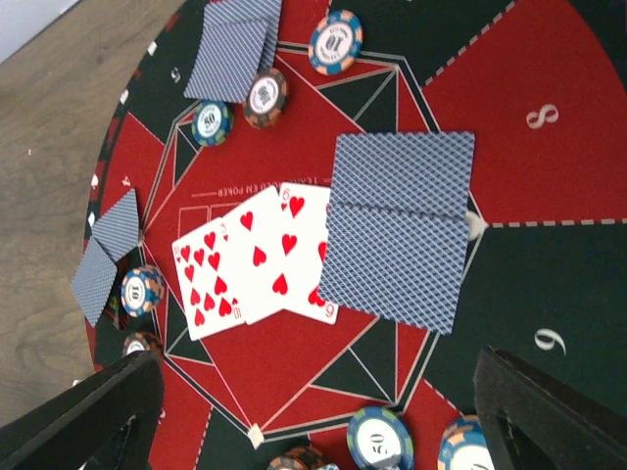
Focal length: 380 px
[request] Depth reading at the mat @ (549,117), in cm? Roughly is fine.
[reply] approx. 19 cm
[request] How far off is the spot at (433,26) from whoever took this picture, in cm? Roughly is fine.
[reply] approx. 22 cm
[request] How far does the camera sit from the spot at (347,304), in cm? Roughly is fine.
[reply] approx. 24 cm
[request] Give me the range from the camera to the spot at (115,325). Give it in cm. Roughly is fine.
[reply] approx. 35 cm
